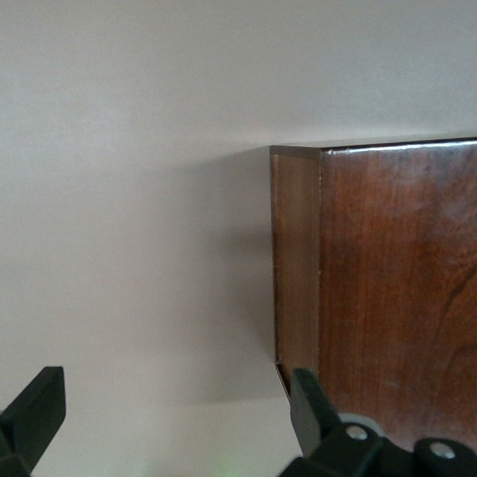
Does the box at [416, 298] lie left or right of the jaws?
right
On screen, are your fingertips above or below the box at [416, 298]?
below
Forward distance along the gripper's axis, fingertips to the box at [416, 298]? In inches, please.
8.2
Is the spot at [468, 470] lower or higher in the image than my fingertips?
lower
